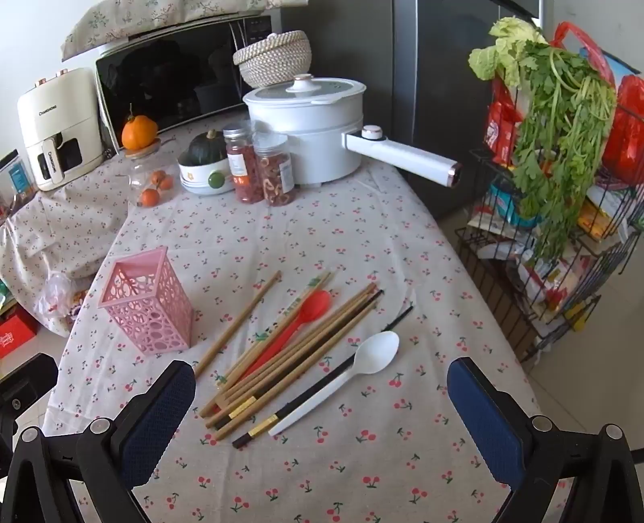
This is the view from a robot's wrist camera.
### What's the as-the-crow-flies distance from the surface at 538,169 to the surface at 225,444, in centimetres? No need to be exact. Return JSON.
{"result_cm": 43}

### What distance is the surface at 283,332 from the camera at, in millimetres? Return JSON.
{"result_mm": 327}

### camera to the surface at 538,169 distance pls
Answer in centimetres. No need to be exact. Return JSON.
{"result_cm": 25}

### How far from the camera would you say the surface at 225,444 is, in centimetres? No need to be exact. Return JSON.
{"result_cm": 24}

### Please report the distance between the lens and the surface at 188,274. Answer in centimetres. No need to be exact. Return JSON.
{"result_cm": 41}

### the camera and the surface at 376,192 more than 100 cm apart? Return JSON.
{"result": false}

